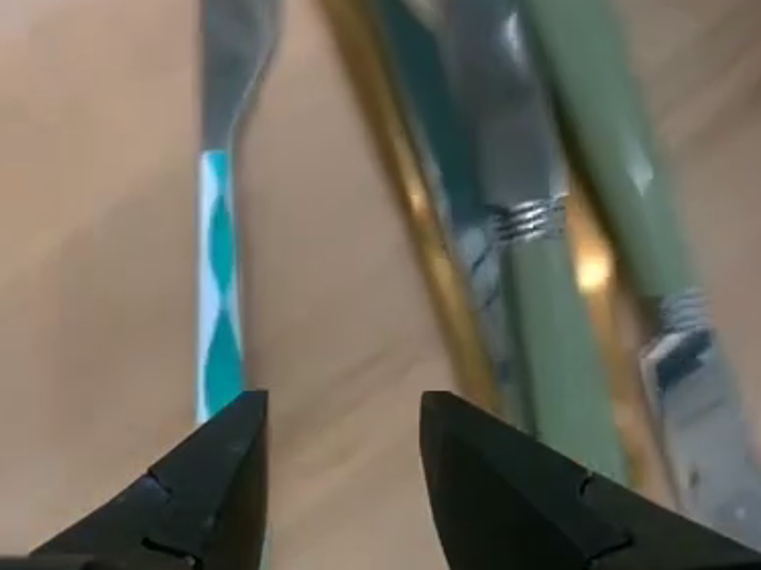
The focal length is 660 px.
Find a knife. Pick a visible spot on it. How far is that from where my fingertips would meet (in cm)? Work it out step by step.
Where the fingertips would meet: pixel (354, 421), depth: about 11.0 cm
Knife: pixel (499, 86), depth: about 15.3 cm
Ahead = object depth - fingertip depth = 15.3 - 11.0 = 4.3 cm
Right of the fingertips: about 3.8 cm
Down from the fingertips: about -7.0 cm
Straight-line distance = sqrt(ahead^2 + right^2 + down^2) = sqrt(4.3^2 + 3.8^2 + (-7.0)^2) = 9.1 cm
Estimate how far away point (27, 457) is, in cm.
14.9
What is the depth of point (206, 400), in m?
0.149
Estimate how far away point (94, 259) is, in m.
0.150
